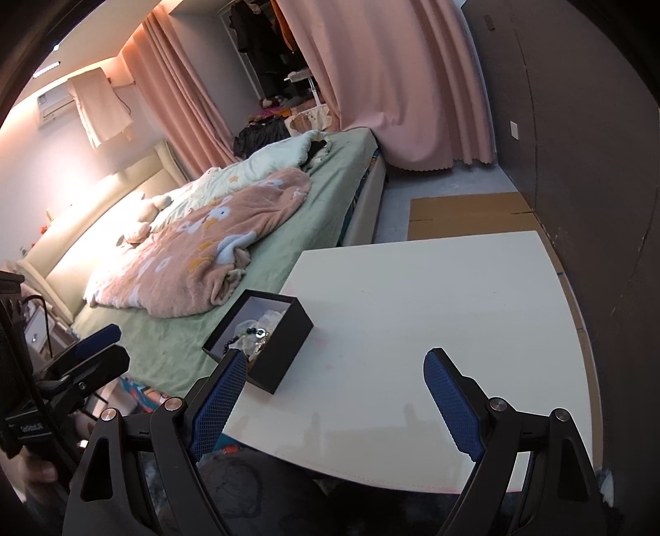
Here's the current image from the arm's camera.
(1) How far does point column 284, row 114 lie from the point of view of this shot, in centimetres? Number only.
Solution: 169.6
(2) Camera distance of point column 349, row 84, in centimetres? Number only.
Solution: 120.8
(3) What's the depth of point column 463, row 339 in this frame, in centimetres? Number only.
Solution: 25.6
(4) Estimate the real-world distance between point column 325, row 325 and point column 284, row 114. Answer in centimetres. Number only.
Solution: 200.6
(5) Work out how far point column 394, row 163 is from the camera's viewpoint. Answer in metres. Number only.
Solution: 1.477
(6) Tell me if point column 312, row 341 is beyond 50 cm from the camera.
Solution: No.
